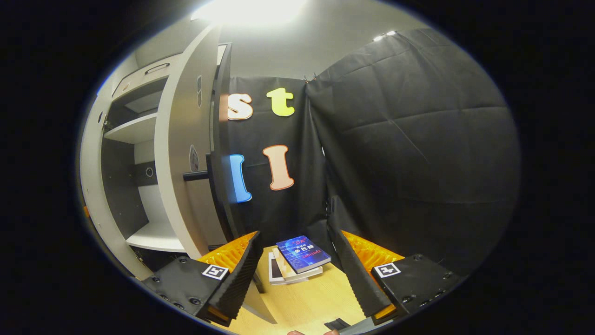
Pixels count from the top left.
The range from the camera to pixel (400, 241) is 478 mm.
The depth of pixel (341, 180) is 771 mm.
The estimated depth of pixel (322, 169) from the camera is 880 mm.
Seen from the camera, pixel (321, 190) lies at a depth of 881 mm.
The camera is separated from pixel (406, 103) by 390 mm.
